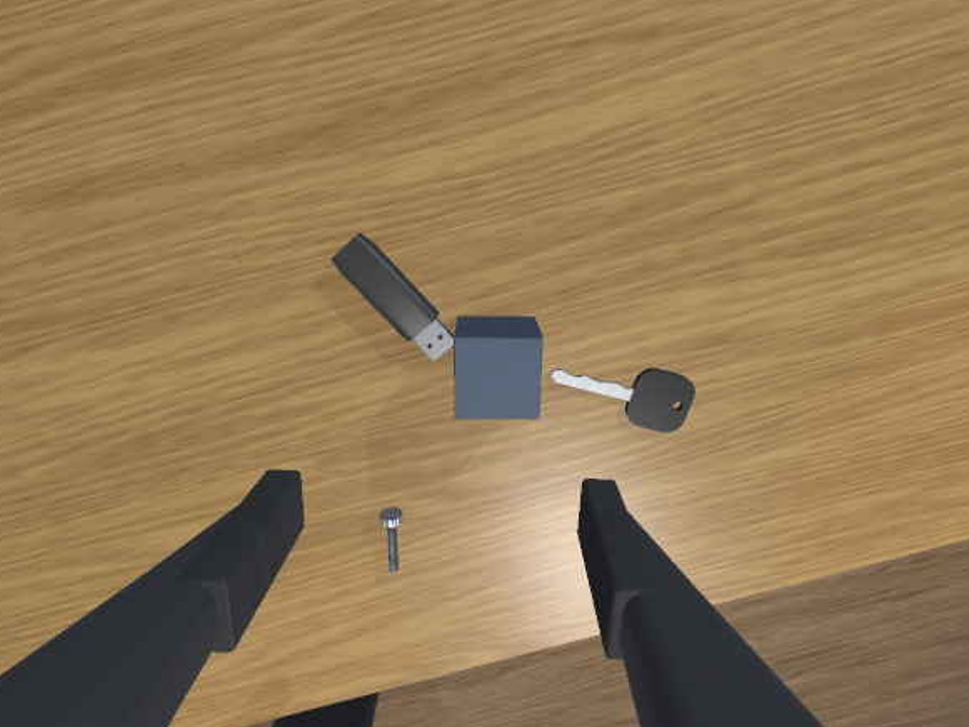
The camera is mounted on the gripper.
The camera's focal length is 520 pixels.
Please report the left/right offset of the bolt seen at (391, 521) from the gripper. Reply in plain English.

Roughly 31 mm left for the bolt seen at (391, 521).

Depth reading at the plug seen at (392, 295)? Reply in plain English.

Estimated at 189 mm.

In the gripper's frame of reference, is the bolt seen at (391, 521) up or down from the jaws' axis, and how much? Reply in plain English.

It's 61 mm down.

